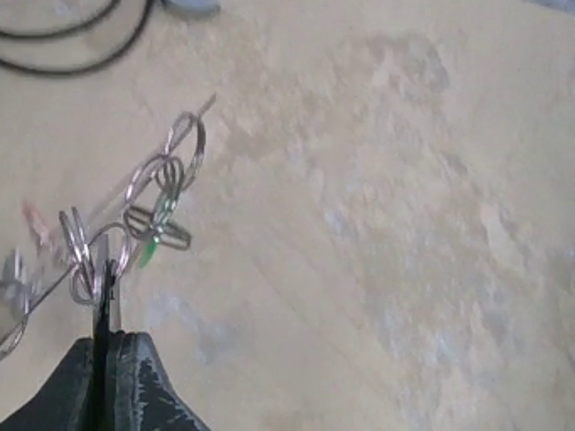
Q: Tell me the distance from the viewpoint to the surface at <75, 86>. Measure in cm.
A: 49.4 centimetres
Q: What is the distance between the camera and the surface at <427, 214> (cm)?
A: 49.2 centimetres
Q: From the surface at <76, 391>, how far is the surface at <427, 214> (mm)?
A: 405 millimetres
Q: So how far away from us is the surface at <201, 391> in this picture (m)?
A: 0.409 metres
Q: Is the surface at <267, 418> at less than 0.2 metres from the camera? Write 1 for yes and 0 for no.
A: 0
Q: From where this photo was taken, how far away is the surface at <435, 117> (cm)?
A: 53.1 centimetres
